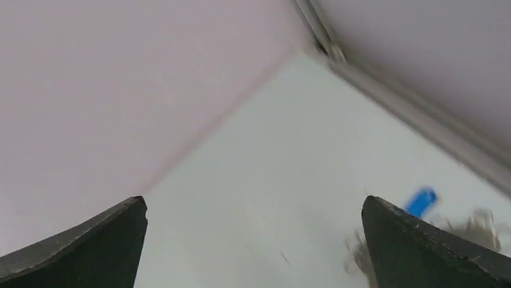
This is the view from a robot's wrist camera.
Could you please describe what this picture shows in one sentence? A blurry, tilted view of a pale, mostly empty surface, with two dark gripper fingers at the bottom corners and a small blue object beside some greyish-brown items at the lower right.
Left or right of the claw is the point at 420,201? That's right.
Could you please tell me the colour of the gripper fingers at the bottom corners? Black or very dark grey
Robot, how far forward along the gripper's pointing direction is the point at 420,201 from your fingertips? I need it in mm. About 172 millimetres.
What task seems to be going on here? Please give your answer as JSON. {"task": "unclear; the gripper may be moving over a pale surface near some small items", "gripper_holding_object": false}
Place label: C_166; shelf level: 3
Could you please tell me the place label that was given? C_166
